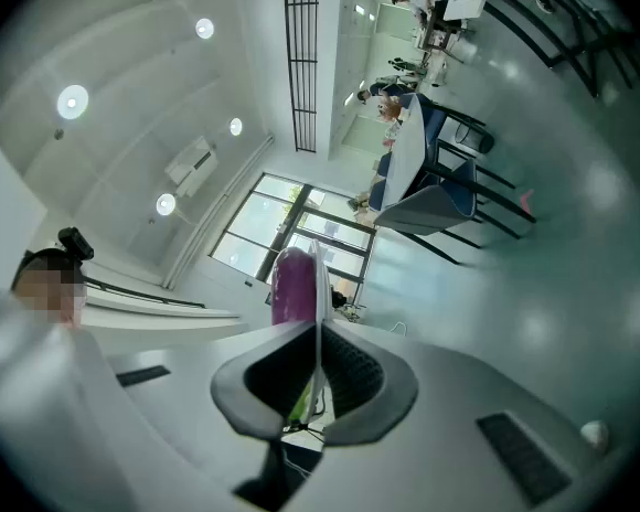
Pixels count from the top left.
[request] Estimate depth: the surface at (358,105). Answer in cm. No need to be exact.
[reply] About 634 cm.
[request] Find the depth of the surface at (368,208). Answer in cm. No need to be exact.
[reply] About 446 cm.
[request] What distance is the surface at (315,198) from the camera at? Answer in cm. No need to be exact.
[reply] About 543 cm.
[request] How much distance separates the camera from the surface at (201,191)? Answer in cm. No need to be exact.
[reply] About 452 cm.
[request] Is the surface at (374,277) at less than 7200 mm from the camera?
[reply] Yes.
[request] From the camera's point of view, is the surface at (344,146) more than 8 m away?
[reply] No.
